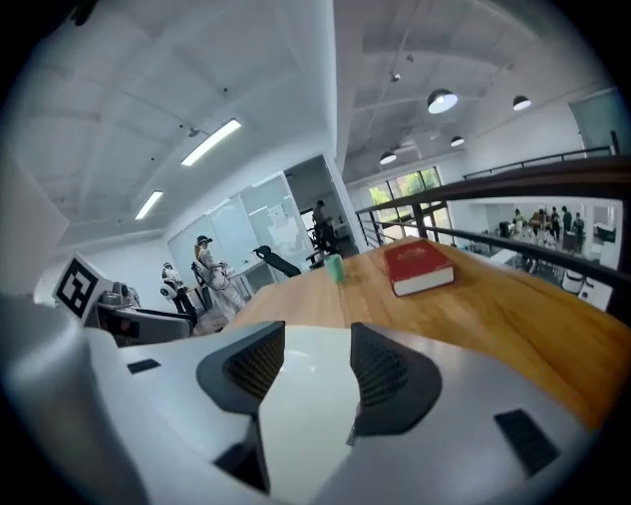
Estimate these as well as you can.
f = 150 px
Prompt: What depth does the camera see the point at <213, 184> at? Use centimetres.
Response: Approximately 304.3 centimetres.

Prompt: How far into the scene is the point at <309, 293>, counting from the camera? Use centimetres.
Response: It's 63.1 centimetres away.

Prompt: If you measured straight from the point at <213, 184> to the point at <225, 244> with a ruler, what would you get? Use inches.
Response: Roughly 59.2 inches in a straight line.

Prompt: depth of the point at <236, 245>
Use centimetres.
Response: The camera is 328.2 centimetres from the point at <236, 245>.

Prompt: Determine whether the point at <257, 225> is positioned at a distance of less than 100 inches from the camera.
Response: Nope

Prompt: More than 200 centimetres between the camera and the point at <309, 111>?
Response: Yep

